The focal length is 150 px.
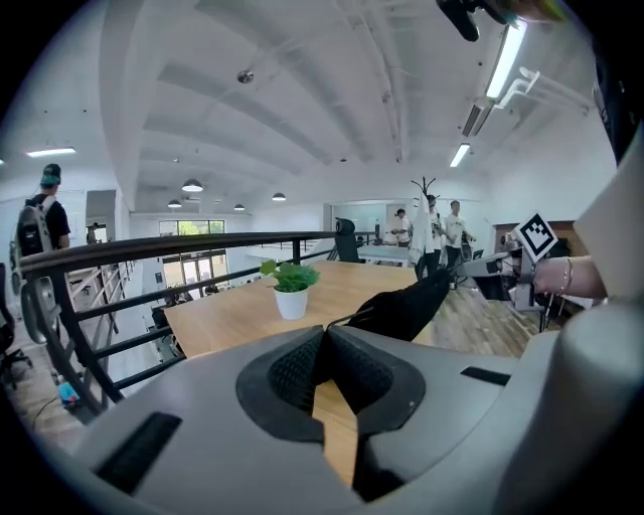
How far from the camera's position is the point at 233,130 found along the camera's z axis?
2.864 m

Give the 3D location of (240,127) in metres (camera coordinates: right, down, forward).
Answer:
(-2.026, -3.130, 2.834)

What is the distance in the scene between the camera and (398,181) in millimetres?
4541

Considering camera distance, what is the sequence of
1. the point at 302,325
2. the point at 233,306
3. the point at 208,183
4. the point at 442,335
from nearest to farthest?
the point at 302,325 → the point at 233,306 → the point at 442,335 → the point at 208,183

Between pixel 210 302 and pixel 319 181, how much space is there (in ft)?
19.362

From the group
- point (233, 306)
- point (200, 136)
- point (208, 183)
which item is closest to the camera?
point (233, 306)

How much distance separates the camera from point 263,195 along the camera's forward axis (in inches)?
260.52

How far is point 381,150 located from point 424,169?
1545 millimetres

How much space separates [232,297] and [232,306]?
0.300ft

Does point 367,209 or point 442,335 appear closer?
point 442,335

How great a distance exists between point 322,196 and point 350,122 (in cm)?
290.3

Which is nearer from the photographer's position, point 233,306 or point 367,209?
point 233,306

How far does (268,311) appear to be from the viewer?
485 mm

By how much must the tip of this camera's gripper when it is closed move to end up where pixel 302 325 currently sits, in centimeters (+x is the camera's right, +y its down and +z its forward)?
(-6.9, 15.5, 30.6)

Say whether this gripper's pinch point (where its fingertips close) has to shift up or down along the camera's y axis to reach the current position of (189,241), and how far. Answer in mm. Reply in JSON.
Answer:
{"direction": "up", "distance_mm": 108}

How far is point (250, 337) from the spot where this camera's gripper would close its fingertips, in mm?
349

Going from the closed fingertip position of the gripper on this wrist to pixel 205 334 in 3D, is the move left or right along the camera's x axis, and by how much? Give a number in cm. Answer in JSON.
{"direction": "left", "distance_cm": 33.0}

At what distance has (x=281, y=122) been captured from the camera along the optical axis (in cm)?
305.3

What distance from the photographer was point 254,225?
6948mm

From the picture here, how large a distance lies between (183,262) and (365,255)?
21.250 ft

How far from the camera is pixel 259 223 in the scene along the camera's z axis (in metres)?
6.864

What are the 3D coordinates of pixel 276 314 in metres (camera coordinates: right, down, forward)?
(-0.155, 0.199, 0.470)

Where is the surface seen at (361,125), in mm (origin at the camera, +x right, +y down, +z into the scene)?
(963, -3230, 3086)

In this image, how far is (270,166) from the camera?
5008 millimetres

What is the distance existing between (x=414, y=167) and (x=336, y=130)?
9.280 feet

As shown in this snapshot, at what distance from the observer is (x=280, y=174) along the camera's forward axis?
18.836 ft

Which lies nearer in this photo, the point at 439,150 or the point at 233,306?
the point at 233,306
